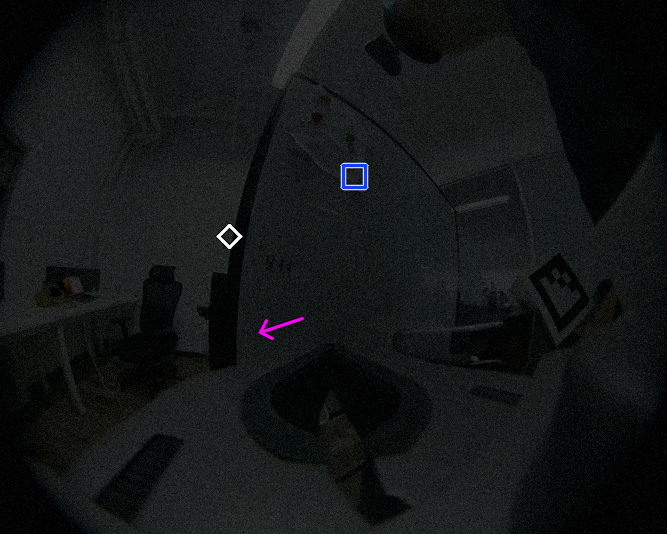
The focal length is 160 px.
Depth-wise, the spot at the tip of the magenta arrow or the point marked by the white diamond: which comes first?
The spot at the tip of the magenta arrow is the nearer one.
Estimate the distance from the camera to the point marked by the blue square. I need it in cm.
About 35.0 cm.
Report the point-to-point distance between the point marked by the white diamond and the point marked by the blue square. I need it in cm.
That's roughly 200.1 cm.
